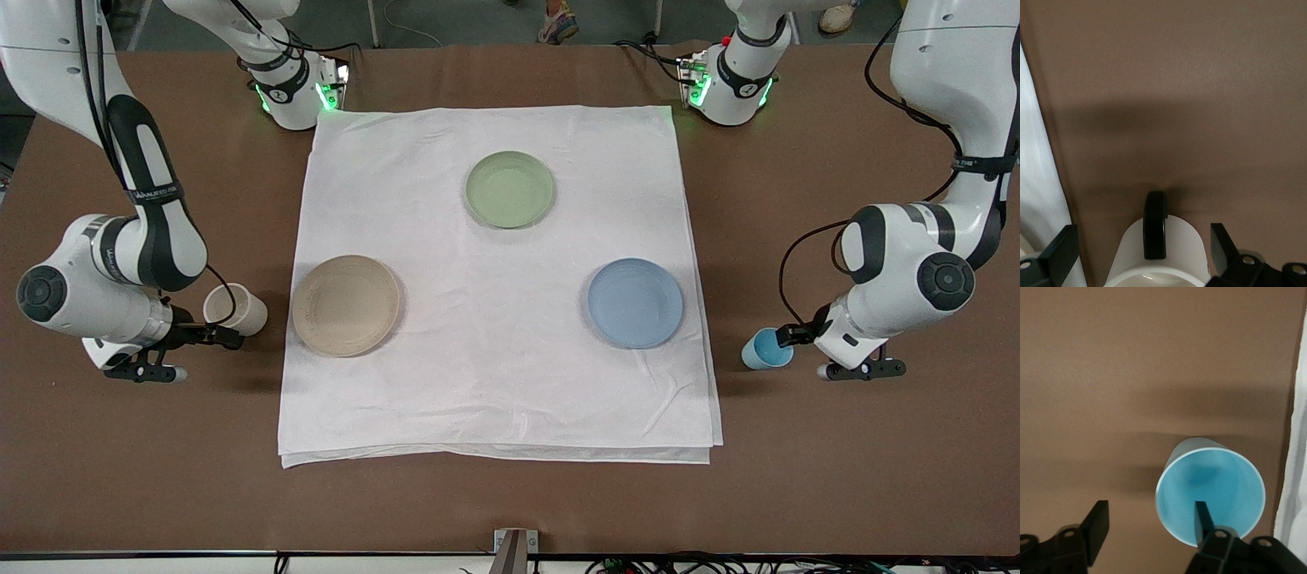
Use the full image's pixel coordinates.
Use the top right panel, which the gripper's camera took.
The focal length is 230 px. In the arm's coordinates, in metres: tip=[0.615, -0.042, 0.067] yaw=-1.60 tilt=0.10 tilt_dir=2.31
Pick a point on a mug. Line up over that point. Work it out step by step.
Mug: pixel (1175, 252)
Going straight down, the gripper lands at: (1145, 222)
Error right in the image ≈ 0.022 m
Error up in the image ≈ -0.030 m
Image right, in the arm's axes = (cos(yaw), sin(yaw)) = (cos(-1.60), sin(-1.60)) = (-0.029, -1.000)
Image up, in the arm's axes = (-sin(yaw), cos(yaw)) = (1.000, -0.029)
Move = error right × image right + error up × image up = 0.022 × (-0.029, -1.000) + (-0.030) × (1.000, -0.029) = (-0.031, -0.021) m
Target = tip + move = (0.615, -0.042) + (-0.031, -0.021) = (0.584, -0.063) m
Length of the move = √((-0.031)² + (-0.021)²) = 0.037 m
Lined up before the move (within 0.02 m)? 0.037 ≥ 0.02, so no
